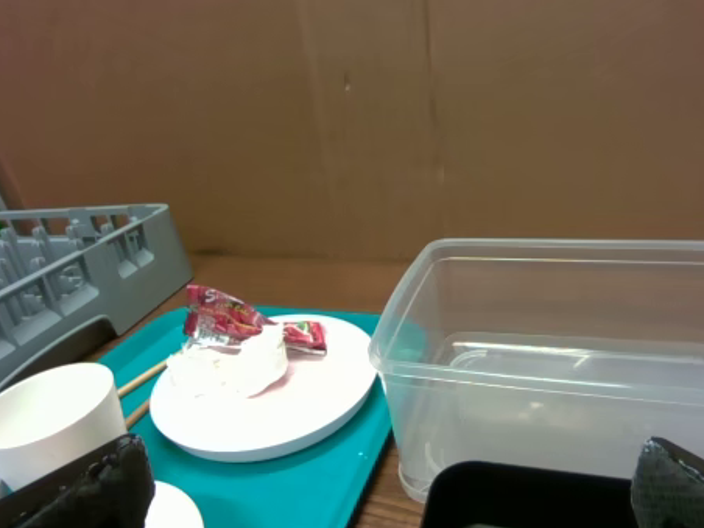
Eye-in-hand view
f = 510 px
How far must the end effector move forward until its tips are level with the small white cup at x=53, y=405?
About 181 mm, forward only.
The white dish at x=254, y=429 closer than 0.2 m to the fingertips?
No
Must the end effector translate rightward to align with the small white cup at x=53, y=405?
No
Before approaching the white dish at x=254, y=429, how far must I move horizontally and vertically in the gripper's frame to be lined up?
The in-plane displacement from the gripper axis to the white dish at x=254, y=429 amounts to 104 mm to the left and 192 mm down.
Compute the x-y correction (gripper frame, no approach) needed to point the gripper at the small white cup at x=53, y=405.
Move the gripper 213 mm to the left and 133 mm down.
